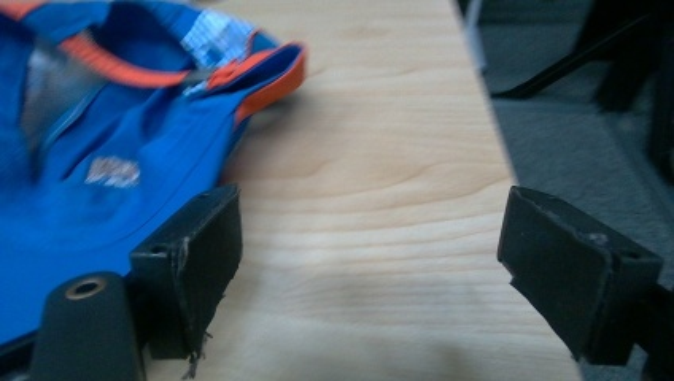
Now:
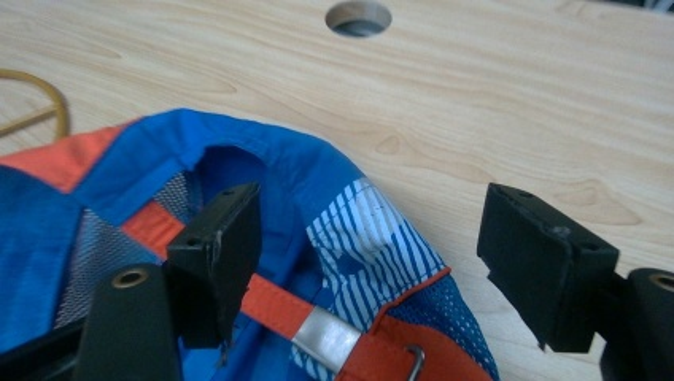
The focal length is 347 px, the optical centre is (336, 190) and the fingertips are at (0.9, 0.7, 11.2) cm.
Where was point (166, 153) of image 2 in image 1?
[83, 15]
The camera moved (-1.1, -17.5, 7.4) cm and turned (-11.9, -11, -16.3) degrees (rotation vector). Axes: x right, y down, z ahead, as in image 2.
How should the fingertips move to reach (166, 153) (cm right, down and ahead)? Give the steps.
Match in image 1: (83, 15)
Lens distortion: small
With the camera's turn undone = (83, 15) rotated by (11.9, 11, 16.3) degrees = (213, -123)
Disparity in y = -123 − 153 = -276 px
Pixels from centre = -123 − 190 = -313 px
Depth = (focal length × move down − pixels from centre × move ahead) / disparity = (347 × (-17.5) − (-313) × 7.4) / (-276) = (-6072.5 − (-2316.2)) / (-276) = -3756.3 / (-276) = 13.6 cm
Right of the camera = (x − centre x) × depth / focal length = (166 − 336) × 13.6 / 347 = -6.7 cm
Down from the camera = (y − centre y) × depth / focal length = (153 − 190) × 13.6 / 347 = -1.5 cm
Offset = (right, down, depth) − fingertips = (-6.7, -1.5, 13.6) − (0.9, 0.7, 11.2) = (-7.6, -2.2, 2.4) cm
Between the fingers? no
